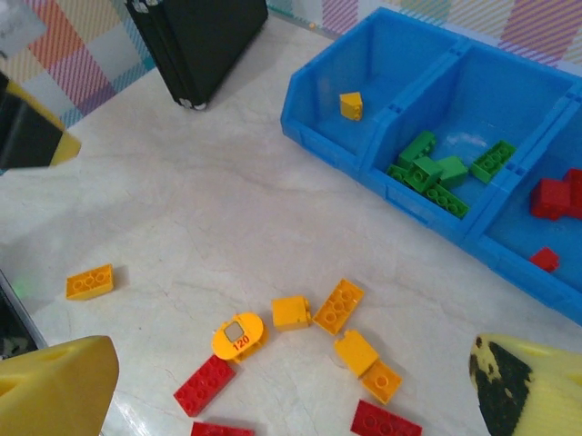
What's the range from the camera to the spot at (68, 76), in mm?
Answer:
approx. 698 mm
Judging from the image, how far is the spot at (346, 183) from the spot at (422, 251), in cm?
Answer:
approx. 14.6 cm
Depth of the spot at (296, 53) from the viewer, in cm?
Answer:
approx. 70.8 cm
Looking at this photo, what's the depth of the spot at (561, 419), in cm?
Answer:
approx. 6.4 cm
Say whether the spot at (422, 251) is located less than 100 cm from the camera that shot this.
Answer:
yes
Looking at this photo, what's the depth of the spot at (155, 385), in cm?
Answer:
approx. 42.1 cm
